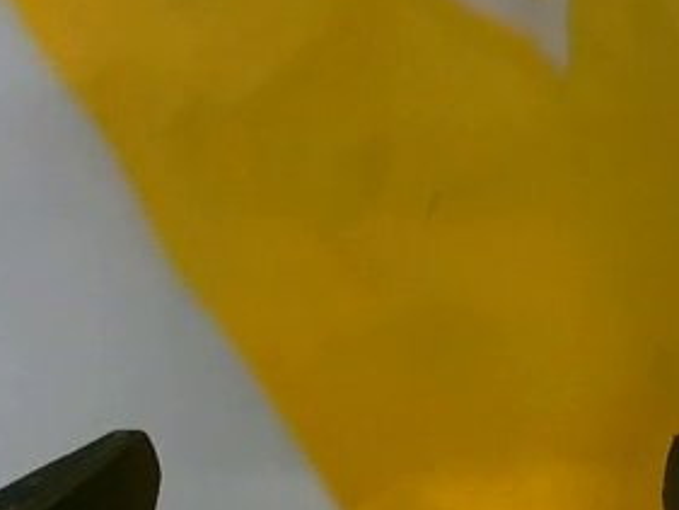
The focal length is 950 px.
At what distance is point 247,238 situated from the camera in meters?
0.26

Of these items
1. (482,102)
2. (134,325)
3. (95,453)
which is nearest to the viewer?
(95,453)

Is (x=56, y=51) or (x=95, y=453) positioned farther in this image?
(x=56, y=51)

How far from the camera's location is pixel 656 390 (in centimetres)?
22.7

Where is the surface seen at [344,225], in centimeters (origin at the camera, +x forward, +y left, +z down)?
(25.0, -0.2, -0.7)

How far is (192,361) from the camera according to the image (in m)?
0.29

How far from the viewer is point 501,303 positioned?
0.24m

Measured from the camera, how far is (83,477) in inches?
4.93

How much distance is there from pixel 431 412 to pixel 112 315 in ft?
0.34

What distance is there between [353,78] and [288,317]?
7.0 cm

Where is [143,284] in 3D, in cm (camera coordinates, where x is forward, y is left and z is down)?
(28.3, 5.6, 0.9)

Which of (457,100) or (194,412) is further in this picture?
(194,412)

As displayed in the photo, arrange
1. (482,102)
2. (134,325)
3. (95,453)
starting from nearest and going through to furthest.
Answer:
(95,453), (482,102), (134,325)

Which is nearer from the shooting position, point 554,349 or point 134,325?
point 554,349

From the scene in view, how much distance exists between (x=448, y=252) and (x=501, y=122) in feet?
0.12

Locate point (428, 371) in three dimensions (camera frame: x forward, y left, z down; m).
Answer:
(0.254, -0.024, 0.032)

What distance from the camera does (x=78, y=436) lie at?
315mm

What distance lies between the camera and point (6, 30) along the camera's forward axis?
27.0 centimetres

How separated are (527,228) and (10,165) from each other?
15.2cm

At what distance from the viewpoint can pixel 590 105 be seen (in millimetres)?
216

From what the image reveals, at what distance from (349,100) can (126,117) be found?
0.213ft

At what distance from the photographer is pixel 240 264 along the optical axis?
26.7 cm
